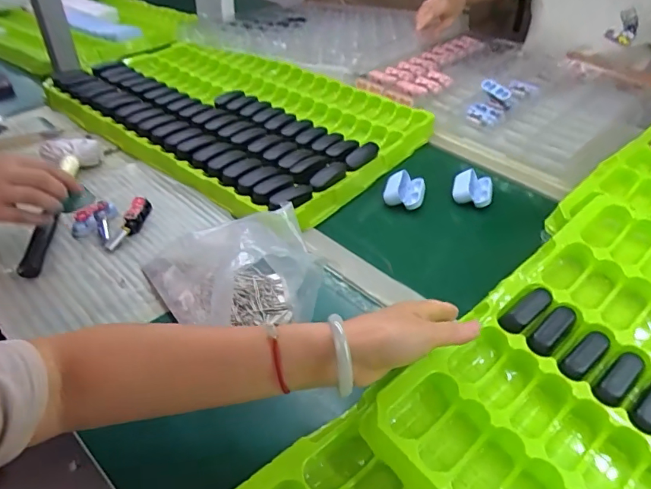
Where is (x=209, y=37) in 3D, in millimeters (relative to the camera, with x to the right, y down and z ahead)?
(-233, -417, 966)

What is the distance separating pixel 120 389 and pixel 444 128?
67.0cm

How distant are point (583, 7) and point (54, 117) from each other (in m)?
1.10

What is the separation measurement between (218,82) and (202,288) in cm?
59.0

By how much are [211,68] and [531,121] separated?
0.64m

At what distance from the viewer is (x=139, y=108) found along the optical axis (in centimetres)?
75.1

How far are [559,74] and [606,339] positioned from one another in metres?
0.84

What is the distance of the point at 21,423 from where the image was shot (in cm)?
28.7

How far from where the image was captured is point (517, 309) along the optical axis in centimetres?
45.1

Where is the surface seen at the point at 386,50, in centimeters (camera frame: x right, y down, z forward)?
(10.6, -33.6, 82.7)

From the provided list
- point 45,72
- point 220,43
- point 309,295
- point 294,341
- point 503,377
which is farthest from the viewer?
point 220,43

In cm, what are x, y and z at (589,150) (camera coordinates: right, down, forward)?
(40.8, -14.5, 73.8)

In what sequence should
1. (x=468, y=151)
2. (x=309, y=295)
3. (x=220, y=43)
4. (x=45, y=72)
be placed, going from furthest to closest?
(x=220, y=43) → (x=45, y=72) → (x=468, y=151) → (x=309, y=295)

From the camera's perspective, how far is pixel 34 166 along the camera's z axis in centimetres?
51.2

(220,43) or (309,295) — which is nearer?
(309,295)

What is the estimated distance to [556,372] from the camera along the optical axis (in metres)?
0.41

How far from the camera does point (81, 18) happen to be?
1070 mm

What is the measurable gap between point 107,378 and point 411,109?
67.1 cm

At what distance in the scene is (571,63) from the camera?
3.505 ft

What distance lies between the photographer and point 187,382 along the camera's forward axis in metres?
0.35

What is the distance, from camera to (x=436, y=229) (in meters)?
0.66

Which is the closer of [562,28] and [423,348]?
[423,348]

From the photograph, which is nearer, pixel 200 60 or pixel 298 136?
pixel 298 136
